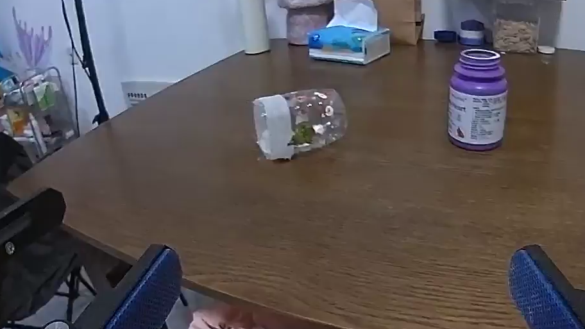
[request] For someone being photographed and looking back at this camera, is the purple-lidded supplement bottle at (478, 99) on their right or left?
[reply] left
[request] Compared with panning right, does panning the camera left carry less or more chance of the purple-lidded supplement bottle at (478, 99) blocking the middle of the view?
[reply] less
